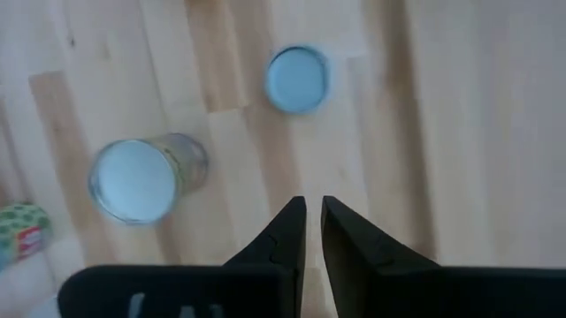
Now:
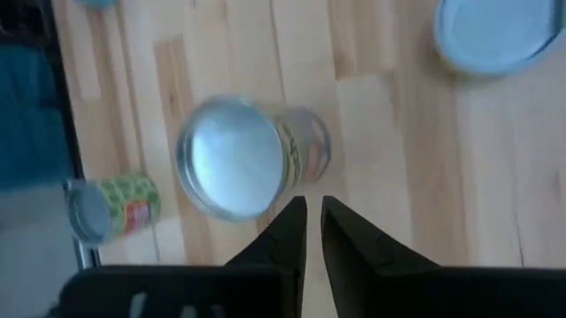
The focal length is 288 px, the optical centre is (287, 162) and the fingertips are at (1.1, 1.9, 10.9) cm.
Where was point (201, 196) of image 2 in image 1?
[111, 211]
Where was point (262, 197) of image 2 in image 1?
[160, 206]
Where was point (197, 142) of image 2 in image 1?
[103, 174]
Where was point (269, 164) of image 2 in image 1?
[163, 182]
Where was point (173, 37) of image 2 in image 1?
[52, 72]
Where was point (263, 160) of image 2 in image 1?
[159, 182]
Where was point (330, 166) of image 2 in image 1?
[209, 176]
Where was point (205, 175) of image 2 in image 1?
[113, 196]
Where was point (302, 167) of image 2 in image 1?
[187, 180]
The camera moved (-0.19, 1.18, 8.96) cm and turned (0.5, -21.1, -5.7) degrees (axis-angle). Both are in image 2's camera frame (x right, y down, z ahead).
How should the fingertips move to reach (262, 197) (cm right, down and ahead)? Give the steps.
Match in image 1: (160, 206)
Lens distortion: small
With the camera's turn undone = (160, 206) rotated by (-0.5, 21.1, 5.7) degrees = (270, 198)
Disparity in x = 270 − 262 = 8 px, too small to triangulate
Depth by eye ≈ 14.6 cm
Right of the camera = (x − centre x) × depth / focal length = (262 − 287) × 14.6 / 288 = -1.3 cm
Down from the camera = (y − centre y) × depth / focal length = (197 − 162) × 14.6 / 288 = 1.8 cm
From the fingertips = (right, down, depth) − fingertips = (-1.3, 1.8, 14.6) − (1.1, 1.9, 10.9) = (-2.4, -0.1, 3.7) cm
Between the fingers? no
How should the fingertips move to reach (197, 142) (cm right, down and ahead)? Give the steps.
Match in image 1: (103, 174)
Lens distortion: small
With the camera's turn undone = (103, 174) rotated by (-0.5, 21.1, 5.7) degrees = (228, 164)
Disparity in x = 228 − 197 = 31 px
Pixels from centre = 228 − 287 = -59 px
Depth = (focal length × move right − pixels from centre × move ahead) / disparity = (288 × (-0.19) − (-59) × 8.96) / 31 = (-54.72 − (-528.64)) / 31 = 473.92 / 31 = 15.3 cm
Right of the camera = (x − centre x) × depth / focal length = (197 − 287) × 15.3 / 288 = -4.8 cm
Down from the camera = (y − centre y) × depth / focal length = (142 − 162) × 15.3 / 288 = -1.1 cm
From the fingertips = (right, down, depth) − fingertips = (-4.8, -1.1, 15.3) − (1.1, 1.9, 10.9) = (-5.9, -3.0, 4.4) cm
Between the fingers? no
